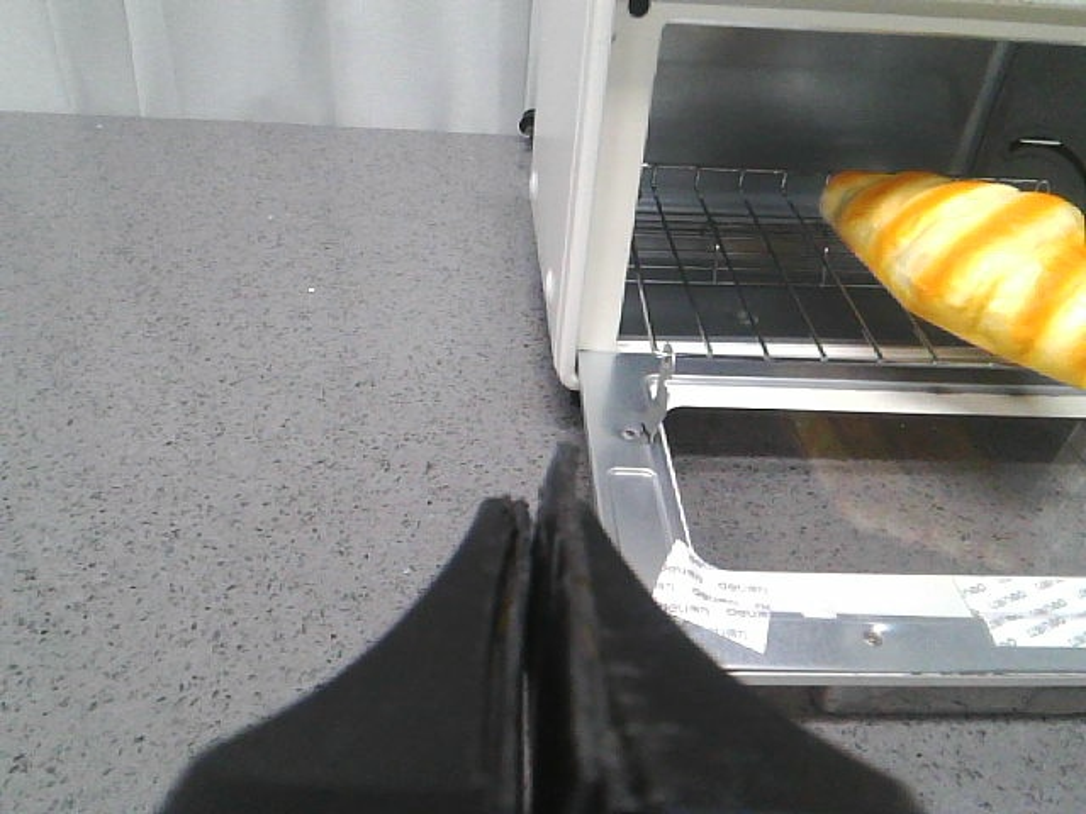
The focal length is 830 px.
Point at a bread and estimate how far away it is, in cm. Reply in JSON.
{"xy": [981, 258], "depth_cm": 32.8}
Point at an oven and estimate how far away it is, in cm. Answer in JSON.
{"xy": [842, 490], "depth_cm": 37.1}
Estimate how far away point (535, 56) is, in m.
0.677
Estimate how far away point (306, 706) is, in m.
0.065
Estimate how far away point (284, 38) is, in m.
0.663
